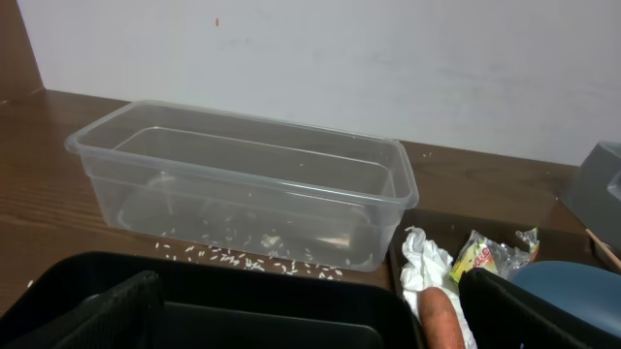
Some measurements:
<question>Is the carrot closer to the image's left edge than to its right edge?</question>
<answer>no</answer>
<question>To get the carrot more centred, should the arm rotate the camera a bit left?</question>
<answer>no</answer>
